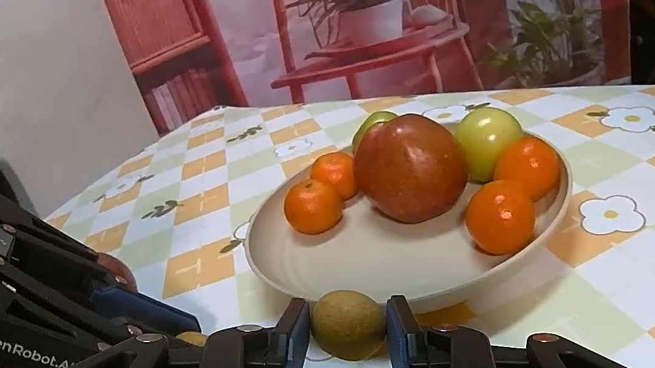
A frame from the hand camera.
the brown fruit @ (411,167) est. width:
66 mm
